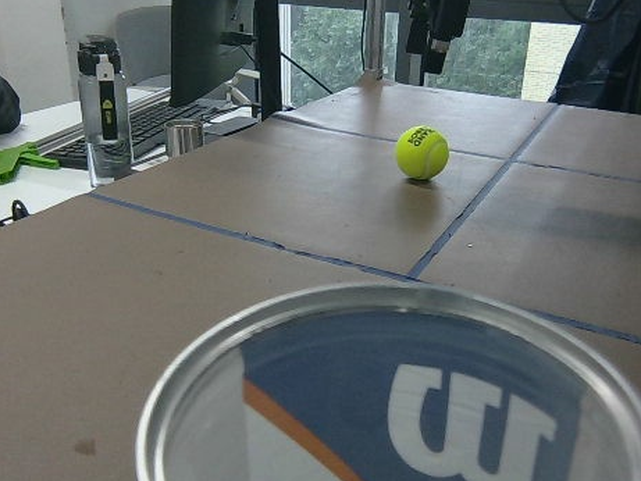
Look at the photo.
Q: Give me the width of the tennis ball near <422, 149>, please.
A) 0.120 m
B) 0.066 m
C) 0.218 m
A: B)
